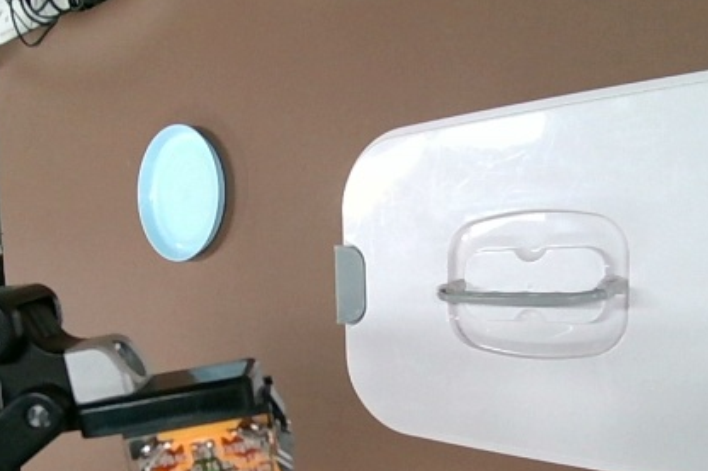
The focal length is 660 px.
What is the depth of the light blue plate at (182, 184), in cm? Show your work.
Actual span ≈ 18.4 cm
Edge pixels: (181, 124), (181, 261)
Span in the image = 261 - 124 = 137 px
Distance from the camera = focal length * actual span / span in the image = 660 * 18.4 / 137 = 88.6 cm
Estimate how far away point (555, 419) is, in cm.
43.5
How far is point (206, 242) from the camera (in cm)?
88.1
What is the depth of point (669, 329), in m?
0.381
